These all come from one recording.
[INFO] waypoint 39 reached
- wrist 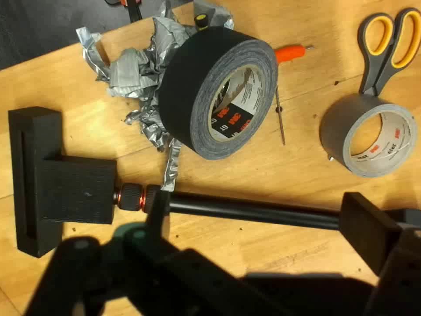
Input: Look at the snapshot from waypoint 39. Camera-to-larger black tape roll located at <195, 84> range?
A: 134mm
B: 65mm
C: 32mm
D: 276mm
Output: D
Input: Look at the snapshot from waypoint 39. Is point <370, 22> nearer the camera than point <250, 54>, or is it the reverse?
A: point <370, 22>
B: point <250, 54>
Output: B
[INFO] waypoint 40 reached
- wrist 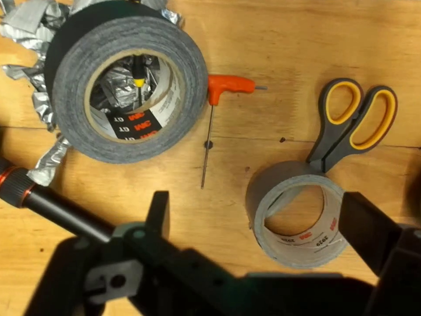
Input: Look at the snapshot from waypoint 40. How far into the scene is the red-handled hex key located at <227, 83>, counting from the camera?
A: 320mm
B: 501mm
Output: A
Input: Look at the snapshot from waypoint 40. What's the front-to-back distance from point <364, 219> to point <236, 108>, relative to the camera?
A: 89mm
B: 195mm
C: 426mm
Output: B
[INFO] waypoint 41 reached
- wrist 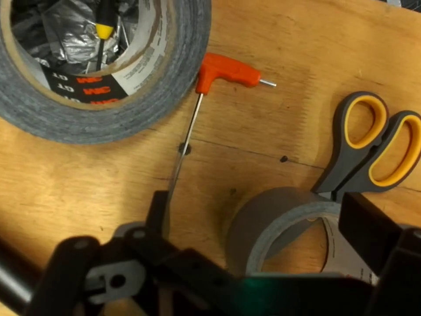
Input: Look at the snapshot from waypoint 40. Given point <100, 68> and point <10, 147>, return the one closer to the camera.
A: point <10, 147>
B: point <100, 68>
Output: B
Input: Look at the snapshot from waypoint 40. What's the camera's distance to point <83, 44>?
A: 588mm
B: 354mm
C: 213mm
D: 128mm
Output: C
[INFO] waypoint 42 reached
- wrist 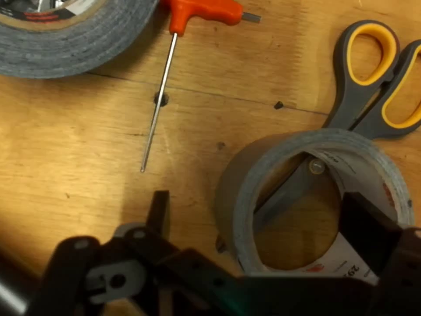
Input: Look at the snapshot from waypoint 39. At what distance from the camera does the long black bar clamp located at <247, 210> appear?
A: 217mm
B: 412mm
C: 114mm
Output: B
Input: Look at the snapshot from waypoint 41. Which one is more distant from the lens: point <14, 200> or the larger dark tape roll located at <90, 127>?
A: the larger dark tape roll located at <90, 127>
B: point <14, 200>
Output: B
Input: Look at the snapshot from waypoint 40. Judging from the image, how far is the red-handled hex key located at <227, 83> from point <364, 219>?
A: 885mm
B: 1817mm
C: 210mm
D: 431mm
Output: C
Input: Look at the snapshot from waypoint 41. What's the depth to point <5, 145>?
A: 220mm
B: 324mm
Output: A
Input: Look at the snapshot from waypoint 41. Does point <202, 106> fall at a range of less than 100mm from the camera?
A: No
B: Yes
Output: A
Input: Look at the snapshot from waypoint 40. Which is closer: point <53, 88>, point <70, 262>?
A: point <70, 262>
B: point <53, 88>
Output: A
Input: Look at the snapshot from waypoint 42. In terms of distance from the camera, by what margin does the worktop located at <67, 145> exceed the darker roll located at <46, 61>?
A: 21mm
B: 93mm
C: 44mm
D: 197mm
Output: C
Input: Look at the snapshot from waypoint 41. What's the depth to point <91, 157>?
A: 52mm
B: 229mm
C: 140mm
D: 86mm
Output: B
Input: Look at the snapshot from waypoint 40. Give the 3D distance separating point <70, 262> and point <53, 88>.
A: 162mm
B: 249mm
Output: A
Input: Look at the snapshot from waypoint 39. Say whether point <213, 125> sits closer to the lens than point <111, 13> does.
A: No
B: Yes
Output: B
